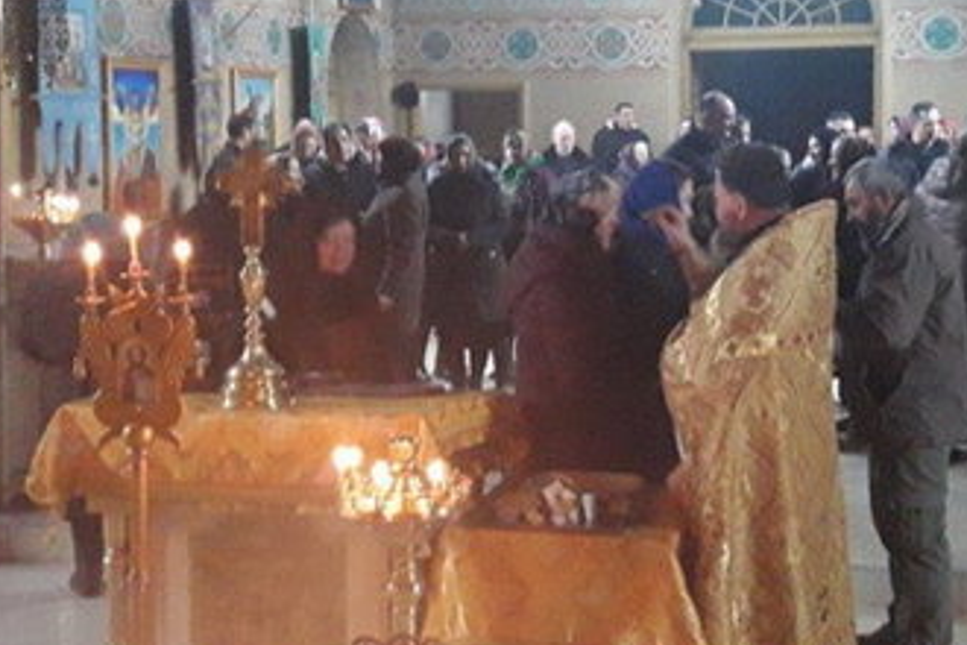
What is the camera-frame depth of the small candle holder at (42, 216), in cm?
569.1
